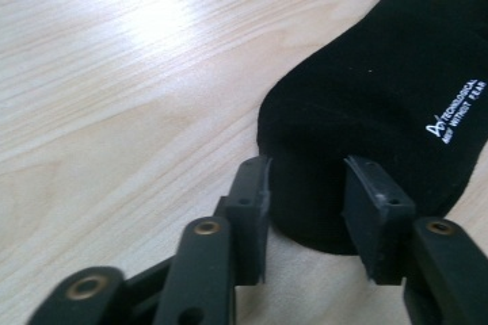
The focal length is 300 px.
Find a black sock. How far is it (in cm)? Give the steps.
Position in the image: (397, 98)
Edges: (295, 69), (466, 179)
Size in pixels = √((466 - 295)² + (179 - 69)²) = 203 px
Actual size ≈ 8.2 cm
Distance from the camera = focal length · actual size / size in pixels = 300 · 8.2 / 203 = 12.1 cm
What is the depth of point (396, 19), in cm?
16.0
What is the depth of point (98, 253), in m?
0.10
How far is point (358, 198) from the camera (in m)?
0.08
